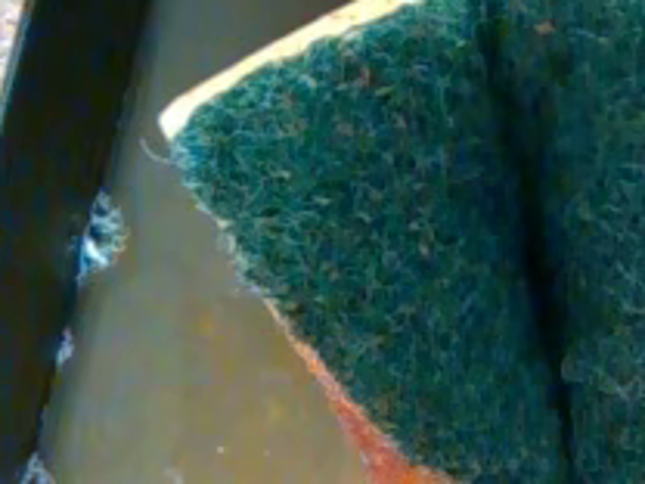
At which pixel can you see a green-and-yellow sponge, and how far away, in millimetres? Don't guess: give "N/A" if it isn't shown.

(531, 240), 81 mm

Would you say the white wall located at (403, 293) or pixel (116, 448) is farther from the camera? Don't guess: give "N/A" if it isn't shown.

N/A

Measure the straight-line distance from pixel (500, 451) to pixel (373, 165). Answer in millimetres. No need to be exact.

approximately 25 mm

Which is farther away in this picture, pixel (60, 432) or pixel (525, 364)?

pixel (60, 432)

